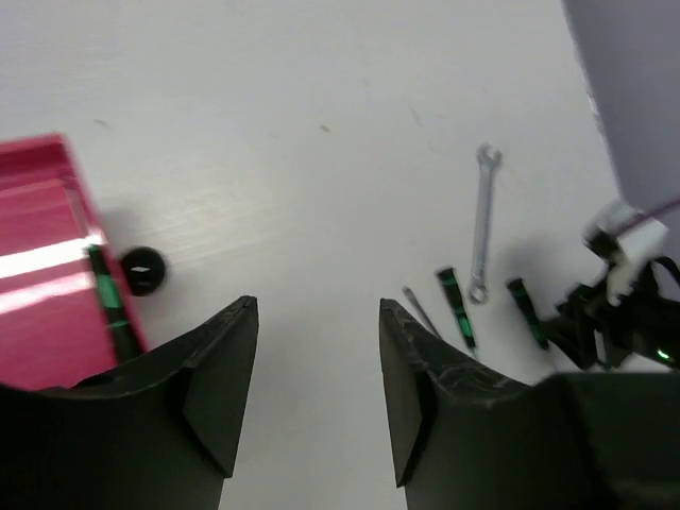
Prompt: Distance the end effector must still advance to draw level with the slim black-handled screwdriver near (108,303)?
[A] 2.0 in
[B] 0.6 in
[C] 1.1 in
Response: A

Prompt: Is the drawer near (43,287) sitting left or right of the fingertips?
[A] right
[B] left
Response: B

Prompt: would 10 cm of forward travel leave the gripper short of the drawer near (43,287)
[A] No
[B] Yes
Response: A

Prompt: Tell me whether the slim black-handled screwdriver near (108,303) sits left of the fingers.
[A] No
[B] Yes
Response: B

